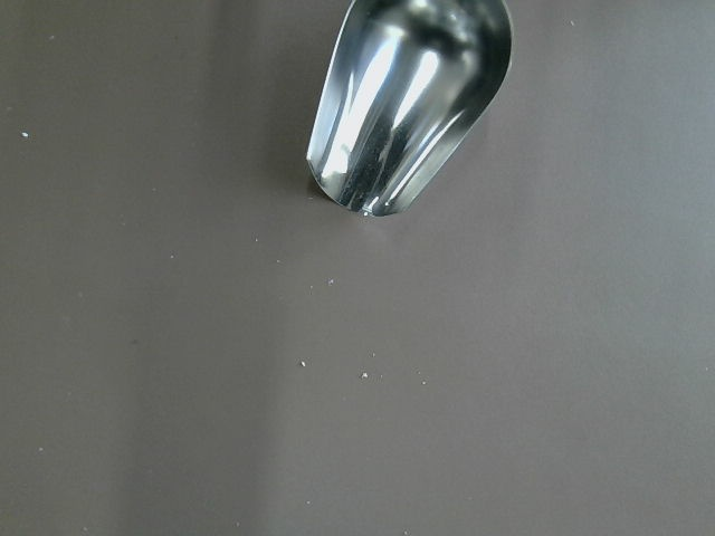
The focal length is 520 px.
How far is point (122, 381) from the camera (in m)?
0.323
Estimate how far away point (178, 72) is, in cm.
32.6
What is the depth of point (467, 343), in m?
0.329
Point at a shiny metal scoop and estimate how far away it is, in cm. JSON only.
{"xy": [407, 101], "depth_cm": 30.4}
